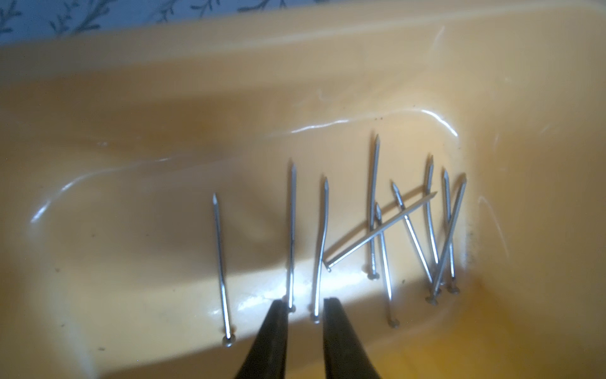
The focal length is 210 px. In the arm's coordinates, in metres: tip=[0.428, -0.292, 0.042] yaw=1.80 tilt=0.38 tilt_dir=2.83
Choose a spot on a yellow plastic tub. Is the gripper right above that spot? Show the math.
Yellow plastic tub: at (304, 107)
Spot straight below the gripper: (295, 282)
Offset right in the picture ≈ 0.004 m
Offset up in the picture ≈ 0.085 m
Picture right, in the arm's axes = (cos(yaw), sin(yaw)) = (cos(1.80), sin(1.80)) = (-0.227, 0.974)
Picture up, in the arm's axes = (-sin(yaw), cos(yaw)) = (-0.974, -0.227)
Move = offset right × picture right + offset up × picture up = 0.004 × (-0.227, 0.974) + 0.085 × (-0.974, -0.227) = (-0.084, -0.015) m
Target = tip + move = (0.428, -0.292) + (-0.084, -0.015) = (0.344, -0.307) m
Distance to move = √((-0.084)² + (-0.015)²) = 0.085 m
Lined up (within 0.02 m)? 0.085 ≥ 0.02, so no
